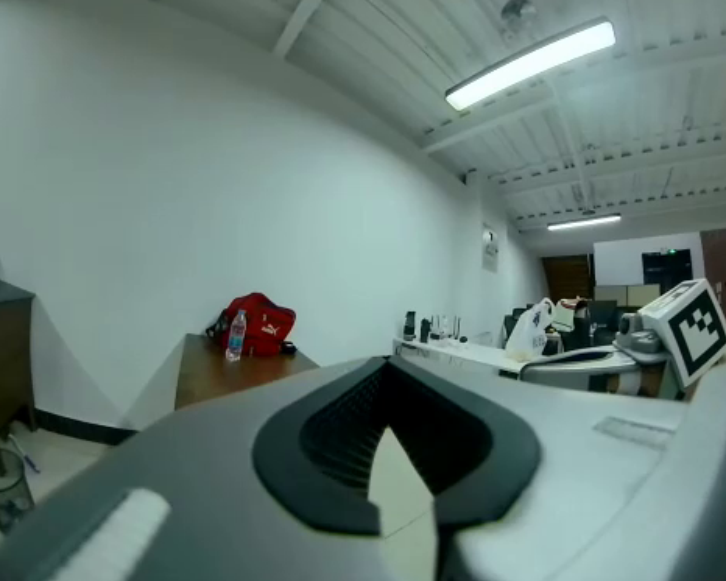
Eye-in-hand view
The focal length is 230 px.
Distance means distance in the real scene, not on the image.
Length of the straight line joining point 586,270 and point 566,109?
=> That's roughly 480.3 cm.
Please determine how far apart point 315,274 and point 318,50 are.
=> My estimate is 174.6 cm.
Please compare point 273,376 and point 318,50 and say which is nearer to the camera.
=> Point 273,376, it seems.
farther from camera: point 192,67 than point 586,270? Yes or no?
=> No
How far does point 315,274 lie from the point of view of this shot?
=> 154.4 cm.
